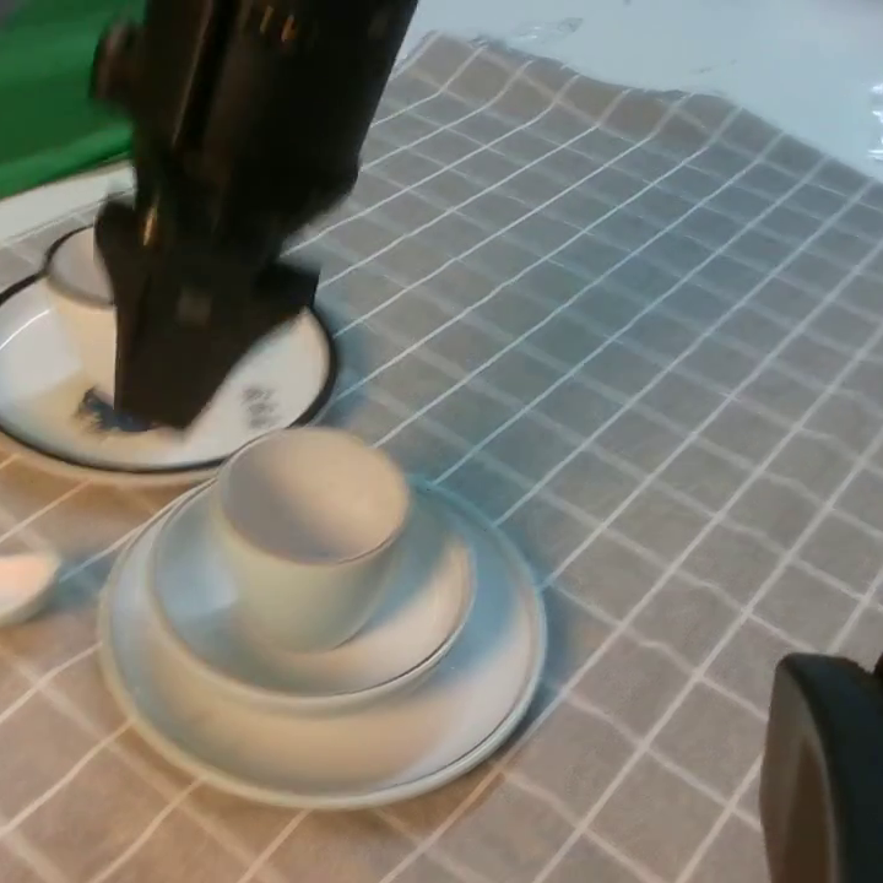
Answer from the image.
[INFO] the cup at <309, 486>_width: 7 cm
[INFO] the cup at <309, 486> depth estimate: 43 cm
